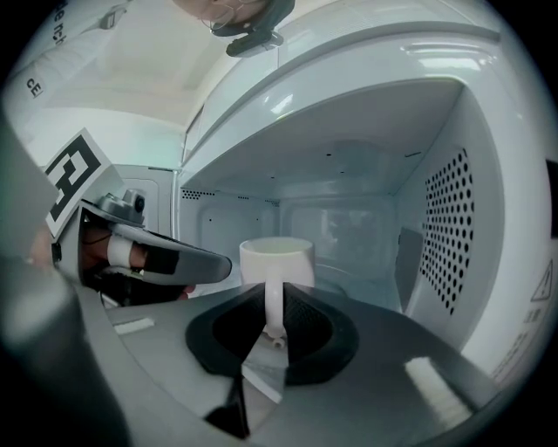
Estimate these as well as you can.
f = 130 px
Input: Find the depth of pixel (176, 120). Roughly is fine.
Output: 1.8 metres
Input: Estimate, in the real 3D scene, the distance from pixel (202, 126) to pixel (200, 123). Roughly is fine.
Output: 0.2 metres
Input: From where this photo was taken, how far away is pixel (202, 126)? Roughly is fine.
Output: 1.3 metres
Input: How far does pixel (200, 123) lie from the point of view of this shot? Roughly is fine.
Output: 1.3 metres
